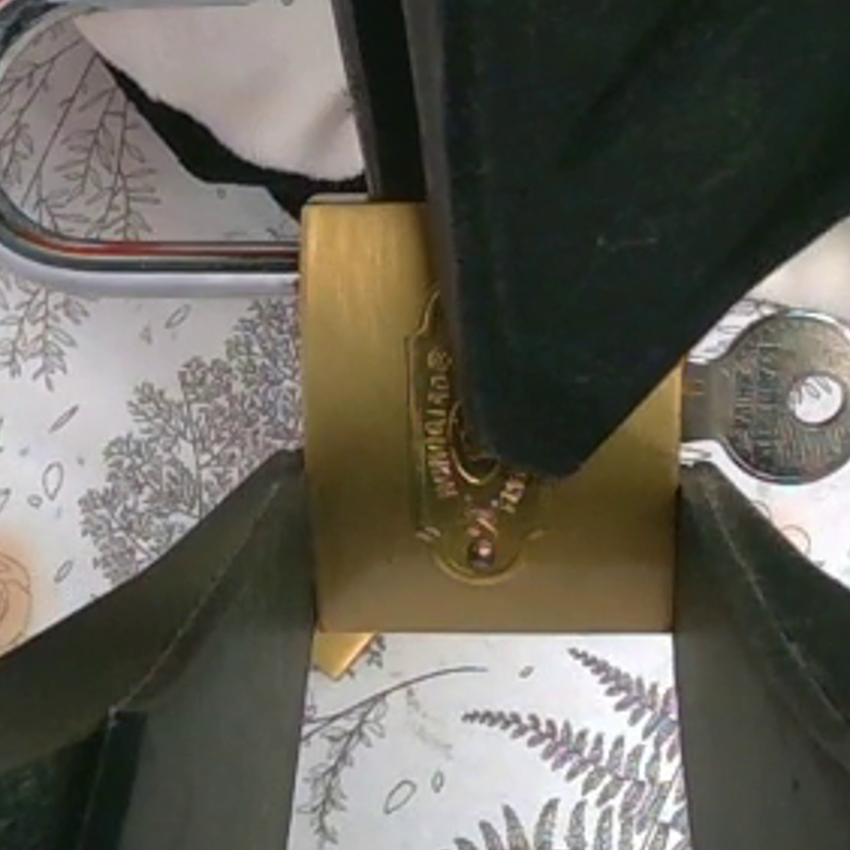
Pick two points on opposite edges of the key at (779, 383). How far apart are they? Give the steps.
Actual size ≈ 4.0 cm
Opposite edges: (779, 314), (779, 483)
Size in the image = 483 − 314 = 169 px
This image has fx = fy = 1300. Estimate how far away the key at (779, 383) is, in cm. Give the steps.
Distance = focal length × actual size / size in the image = 1300 × 4.0 / 169 = 30.8 cm
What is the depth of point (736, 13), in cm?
10.0
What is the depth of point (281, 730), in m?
0.119
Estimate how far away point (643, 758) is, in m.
0.288
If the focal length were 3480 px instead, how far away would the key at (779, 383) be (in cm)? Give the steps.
Distance = focal length × actual size / size in the image = 3480 × 4.0 / 169 = 82.4 cm
